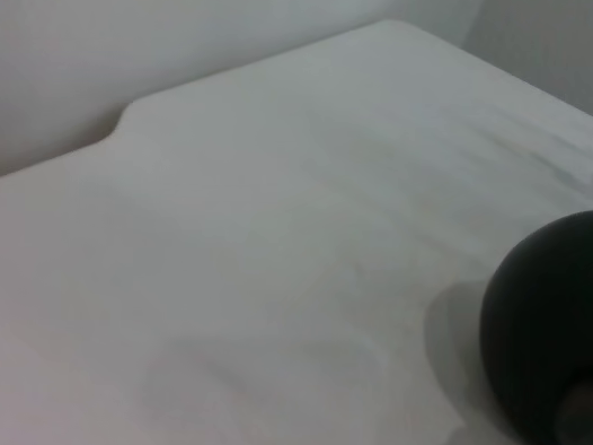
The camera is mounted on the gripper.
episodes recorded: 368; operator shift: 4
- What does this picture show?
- It shows a blurry close view of a mostly empty whitish surface with a dark rounded shape at the right edge.
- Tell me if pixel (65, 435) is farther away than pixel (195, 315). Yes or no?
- no
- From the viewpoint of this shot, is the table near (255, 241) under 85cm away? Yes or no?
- yes
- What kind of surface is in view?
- It is a plain, smooth, whitish surface with faint grey marks or shadows.
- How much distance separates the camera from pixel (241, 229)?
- 36.6cm
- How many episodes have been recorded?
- 368 episodes
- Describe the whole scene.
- A pale, mostly bare surface fills most of the view, with a light grey background beyond its edge. A dark, rounded shape comes in from the right side, with a soft shadow beside it. The picture is somewhat blurry.
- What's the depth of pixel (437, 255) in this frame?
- 39.9cm
